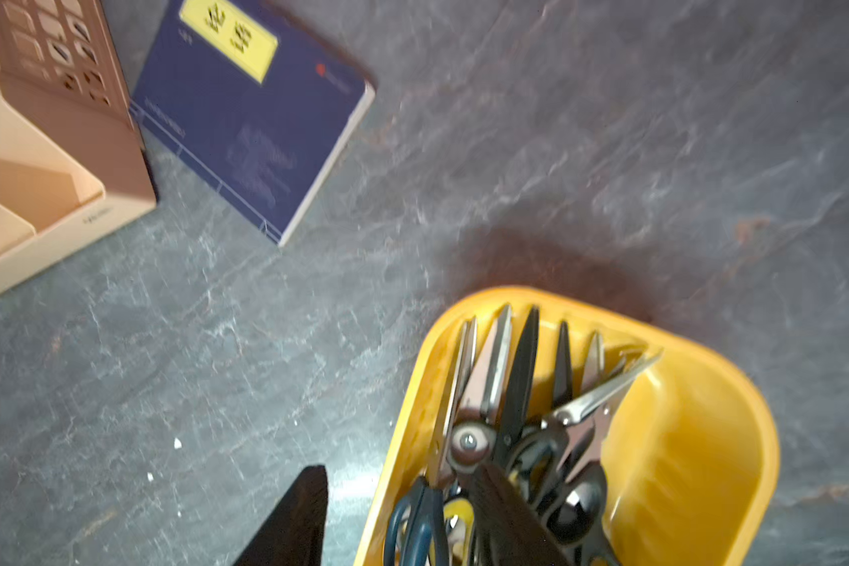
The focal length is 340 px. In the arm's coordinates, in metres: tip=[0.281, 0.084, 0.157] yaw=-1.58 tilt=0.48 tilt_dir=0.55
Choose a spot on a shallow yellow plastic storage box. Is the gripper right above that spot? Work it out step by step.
Shallow yellow plastic storage box: at (690, 453)
Going straight down, the gripper lands at: (453, 362)
Gap right in the picture ≈ 0.136 m
Gap up in the picture ≈ -0.038 m
Picture right, in the arm's axes = (cos(yaw), sin(yaw)) = (cos(-1.58), sin(-1.58)) = (-0.009, -1.000)
Picture up, in the arm's axes = (-sin(yaw), cos(yaw)) = (1.000, -0.009)
Move = gap right × picture right + gap up × picture up = 0.136 × (-0.009, -1.000) + (-0.038) × (1.000, -0.009) = (-0.039, -0.136) m
Target = tip + move = (0.281, 0.084) + (-0.039, -0.136) = (0.242, -0.052) m
Distance to move = √((-0.039)² + (-0.136)²) = 0.141 m
Lined up (within 0.02 m)? 0.141 ≥ 0.02, so no
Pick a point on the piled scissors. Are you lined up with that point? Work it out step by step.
Piled scissors: at (547, 453)
Going straight down, the gripper lands at: (453, 362)
Gap right in the picture ≈ 0.059 m
Gap up in the picture ≈ -0.045 m
Picture right, in the arm's axes = (cos(yaw), sin(yaw)) = (cos(-1.58), sin(-1.58)) = (-0.009, -1.000)
Picture up, in the arm's axes = (-sin(yaw), cos(yaw)) = (1.000, -0.009)
Move = gap right × picture right + gap up × picture up = 0.059 × (-0.009, -1.000) + (-0.045) × (1.000, -0.009) = (-0.046, -0.059) m
Target = tip + move = (0.281, 0.084) + (-0.046, -0.059) = (0.235, 0.025) m
Distance to move = √((-0.046)² + (-0.059)²) = 0.075 m
Lined up (within 0.02 m)? 0.075 ≥ 0.02, so no
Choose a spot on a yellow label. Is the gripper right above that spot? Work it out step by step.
Yellow label: at (243, 40)
Going straight down, the gripper lands at: (453, 362)
Gap right in the picture ≈ -0.162 m
Gap up in the picture ≈ 0.221 m
Picture right, in the arm's axes = (cos(yaw), sin(yaw)) = (cos(-1.58), sin(-1.58)) = (-0.009, -1.000)
Picture up, in the arm's axes = (-sin(yaw), cos(yaw)) = (1.000, -0.009)
Move = gap right × picture right + gap up × picture up = -0.162 × (-0.009, -1.000) + 0.221 × (1.000, -0.009) = (0.222, 0.160) m
Target = tip + move = (0.281, 0.084) + (0.222, 0.160) = (0.503, 0.244) m
Distance to move = √(0.222² + 0.160²) = 0.274 m
Lined up (within 0.02 m)? 0.274 ≥ 0.02, so no
